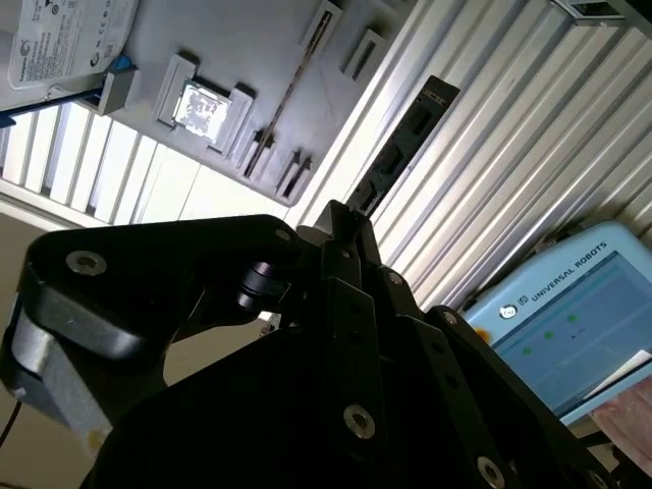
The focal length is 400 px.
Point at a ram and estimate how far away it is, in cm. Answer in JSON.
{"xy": [401, 148], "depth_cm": 13.8}
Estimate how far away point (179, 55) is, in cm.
29.9
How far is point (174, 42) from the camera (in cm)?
29.7
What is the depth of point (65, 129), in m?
0.333
